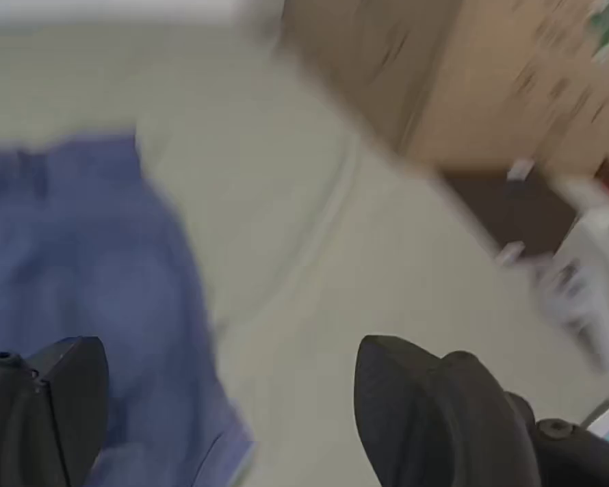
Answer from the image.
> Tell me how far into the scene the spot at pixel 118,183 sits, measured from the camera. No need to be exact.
It's 31 cm away.
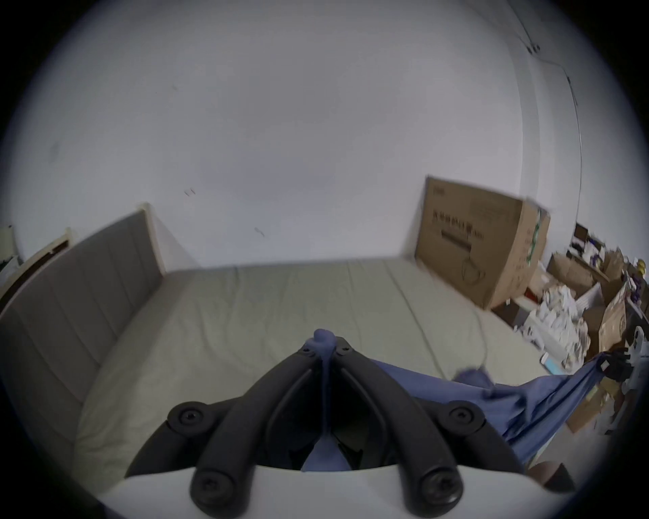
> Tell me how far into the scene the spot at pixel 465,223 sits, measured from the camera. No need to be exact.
It's 75 cm away.
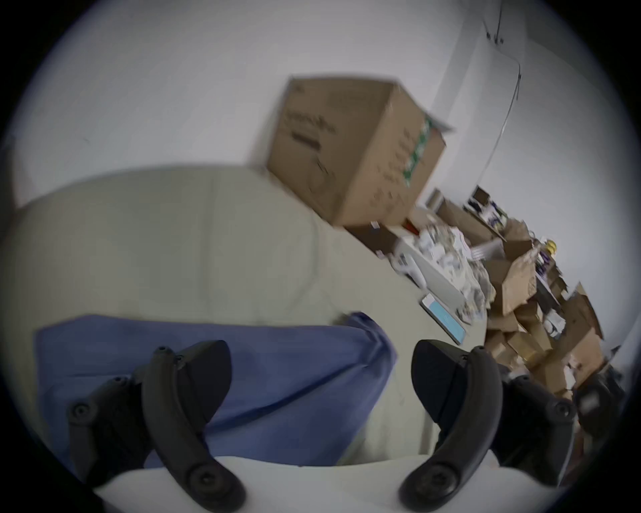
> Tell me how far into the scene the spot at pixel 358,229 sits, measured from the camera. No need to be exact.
It's 68 cm away.
